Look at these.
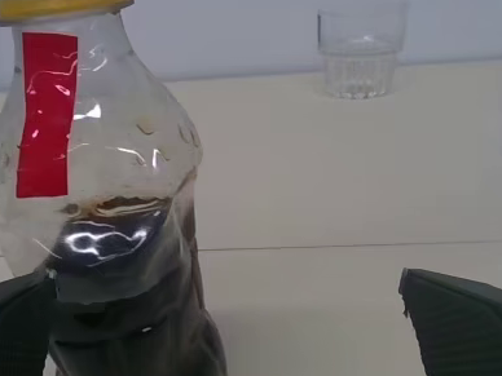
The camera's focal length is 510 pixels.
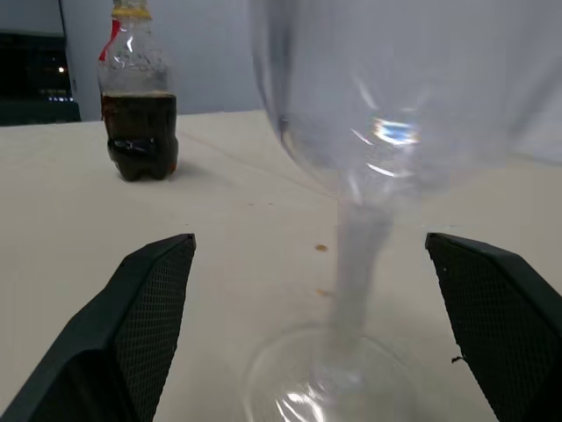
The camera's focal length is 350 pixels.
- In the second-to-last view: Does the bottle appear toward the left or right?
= left
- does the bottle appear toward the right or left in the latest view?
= left
